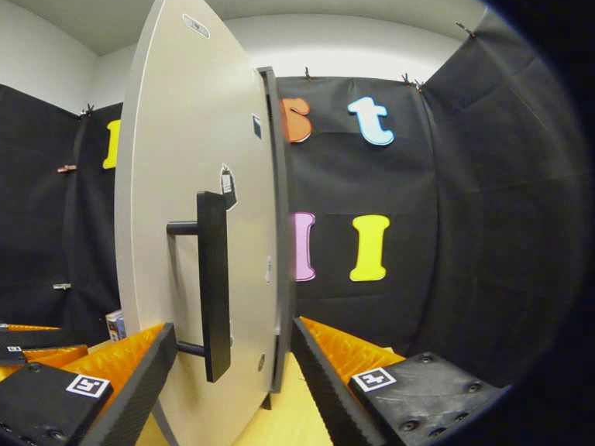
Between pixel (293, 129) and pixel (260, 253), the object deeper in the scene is pixel (293, 129).
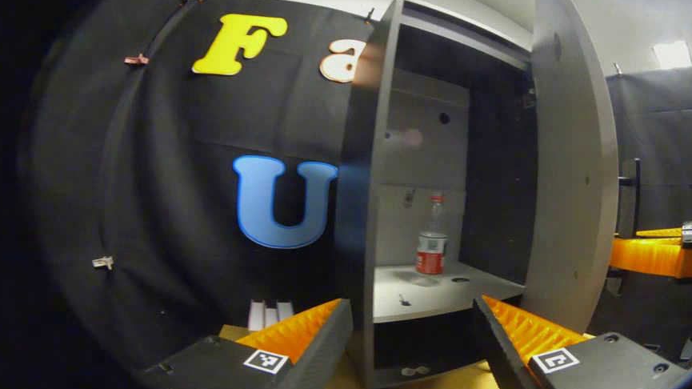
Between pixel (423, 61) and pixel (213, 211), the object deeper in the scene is pixel (213, 211).
